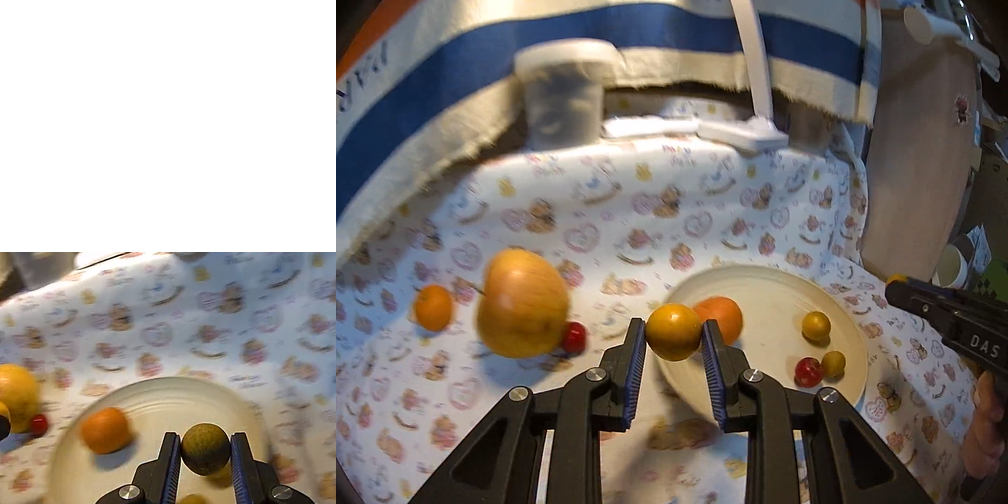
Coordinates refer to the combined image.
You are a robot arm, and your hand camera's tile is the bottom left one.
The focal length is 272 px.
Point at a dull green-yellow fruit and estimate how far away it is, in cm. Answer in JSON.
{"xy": [206, 447], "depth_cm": 11.2}
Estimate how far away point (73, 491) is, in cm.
20.9
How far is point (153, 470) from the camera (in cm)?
9.0
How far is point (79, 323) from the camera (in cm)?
30.8
